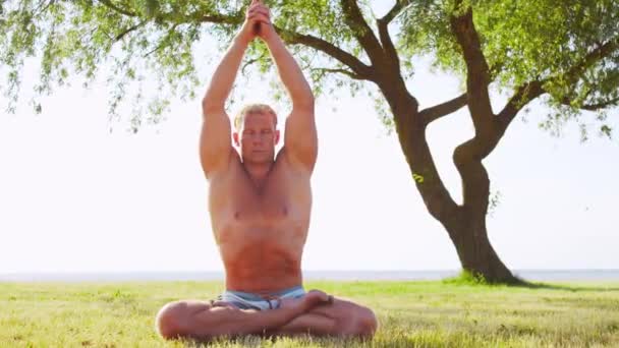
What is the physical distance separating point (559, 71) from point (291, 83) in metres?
10.0

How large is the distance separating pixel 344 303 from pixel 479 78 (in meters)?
11.9

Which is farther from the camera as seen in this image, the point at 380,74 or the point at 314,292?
the point at 380,74

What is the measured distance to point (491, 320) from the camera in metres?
6.52

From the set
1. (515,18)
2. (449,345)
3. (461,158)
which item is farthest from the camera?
(461,158)

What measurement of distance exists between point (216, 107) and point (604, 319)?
3.90m

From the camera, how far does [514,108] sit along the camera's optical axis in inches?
645

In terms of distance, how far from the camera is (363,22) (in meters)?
16.0

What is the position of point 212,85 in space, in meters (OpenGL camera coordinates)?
(-0.60, 0.54, -4.86)

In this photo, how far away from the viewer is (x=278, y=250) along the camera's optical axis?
4.74 metres

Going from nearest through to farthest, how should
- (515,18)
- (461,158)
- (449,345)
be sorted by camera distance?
(449,345)
(515,18)
(461,158)

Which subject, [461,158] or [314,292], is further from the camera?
[461,158]

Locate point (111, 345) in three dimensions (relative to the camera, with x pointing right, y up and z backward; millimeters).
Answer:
(-1151, -997, -4590)

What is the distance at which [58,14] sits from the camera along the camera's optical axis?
1656 centimetres

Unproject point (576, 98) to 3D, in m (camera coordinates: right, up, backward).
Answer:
(5.02, 1.42, -14.83)

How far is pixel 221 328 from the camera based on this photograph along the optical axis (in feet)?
14.8

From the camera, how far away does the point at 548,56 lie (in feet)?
43.7

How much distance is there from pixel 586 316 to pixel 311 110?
3.56 meters

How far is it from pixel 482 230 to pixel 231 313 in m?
12.2

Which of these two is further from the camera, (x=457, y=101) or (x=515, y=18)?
(x=457, y=101)

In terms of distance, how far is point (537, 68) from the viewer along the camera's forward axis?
13727 mm

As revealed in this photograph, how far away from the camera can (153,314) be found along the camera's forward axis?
7.32 meters

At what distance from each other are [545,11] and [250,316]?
999 centimetres
